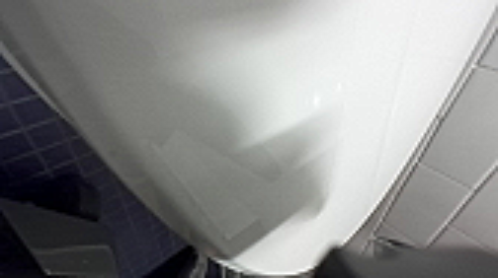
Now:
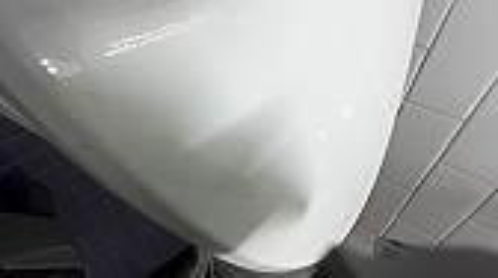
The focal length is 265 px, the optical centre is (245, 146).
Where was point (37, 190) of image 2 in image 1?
[86, 190]
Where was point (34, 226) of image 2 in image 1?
[79, 228]
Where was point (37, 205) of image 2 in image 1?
[84, 206]
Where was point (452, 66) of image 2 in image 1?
out of view
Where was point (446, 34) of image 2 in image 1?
out of view
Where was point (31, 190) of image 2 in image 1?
[81, 190]
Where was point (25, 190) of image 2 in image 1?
[76, 189]
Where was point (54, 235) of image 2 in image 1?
[97, 240]
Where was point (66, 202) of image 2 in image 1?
[110, 203]
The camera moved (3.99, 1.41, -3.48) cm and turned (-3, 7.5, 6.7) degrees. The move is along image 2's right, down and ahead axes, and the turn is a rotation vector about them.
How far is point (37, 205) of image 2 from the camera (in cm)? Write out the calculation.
Same point in image 1: (84, 206)
Lens distortion: small
Without the rotation = (84, 206) rotated by (3, -7.5, -6.7) degrees = (43, 218)
Disparity in y = 218 - 205 = 13 px
Pixels from centre = 218 - 146 = 72 px
Depth = (focal length * move down - pixels from centre * move ahead) / disparity = (265 * 1.41 - 72 * (-3.48)) / 13 = (373.65 - (-250.56)) / 13 = 624.21 / 13 = 48.0 cm
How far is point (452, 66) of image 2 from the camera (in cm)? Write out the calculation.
Same point in image 1: out of view, so can't triangulate
Depth by eye ≈ 34.6 cm
